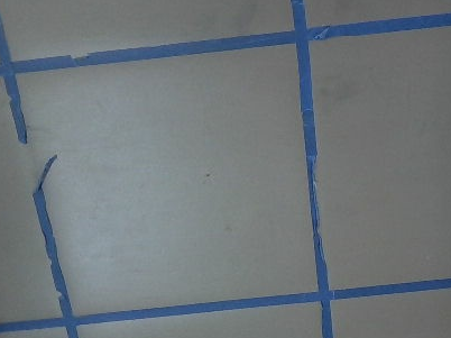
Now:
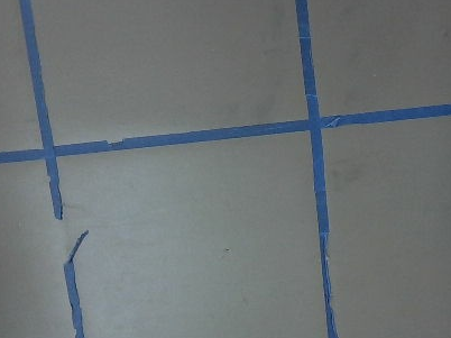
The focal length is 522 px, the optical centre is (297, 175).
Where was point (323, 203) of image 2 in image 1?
[311, 124]
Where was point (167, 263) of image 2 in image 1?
[144, 189]
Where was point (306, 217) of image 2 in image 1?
[293, 139]
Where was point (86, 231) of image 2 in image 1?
[55, 156]
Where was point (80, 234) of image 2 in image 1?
[47, 159]
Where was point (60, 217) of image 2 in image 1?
[24, 141]
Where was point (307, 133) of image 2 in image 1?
[293, 46]
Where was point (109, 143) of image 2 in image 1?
[73, 58]
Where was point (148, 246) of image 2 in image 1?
[123, 172]
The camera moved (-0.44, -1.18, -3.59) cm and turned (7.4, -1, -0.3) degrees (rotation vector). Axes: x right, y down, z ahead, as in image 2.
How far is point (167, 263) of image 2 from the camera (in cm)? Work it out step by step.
In image 1: (144, 189)
Lens distortion: small
Without the rotation = (144, 189) rotated by (-7.4, 1, 0.3) degrees = (152, 256)
Shift in x = 152 − 167 = -15 px
Pixels from centre = 152 − 297 = -145 px
Depth = (focal length × move right − pixels from centre × move ahead) ÷ shift = (522 × (-0.44) − (-145) × (-3.59)) ÷ (-15) = (-229.68 − 520.55) ÷ (-15) = -750.23 ÷ (-15) = 50.0 cm
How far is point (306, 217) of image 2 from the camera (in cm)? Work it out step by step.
In image 1: (293, 139)
Lens distortion: small
Without the rotation = (293, 139) rotated by (-7.4, 1, 0.3) degrees = (302, 207)
Shift in y = 207 − 217 = -10 px
Pixels from centre = 207 − 175 = 32 px
Depth = (focal length × move down − pixels from centre × move ahead) ÷ shift = (522 × (-1.18) − 32 × (-3.59)) ÷ (-10) = (-615.96 − (-114.88)) ÷ (-10) = -501.08 ÷ (-10) = 50.1 cm
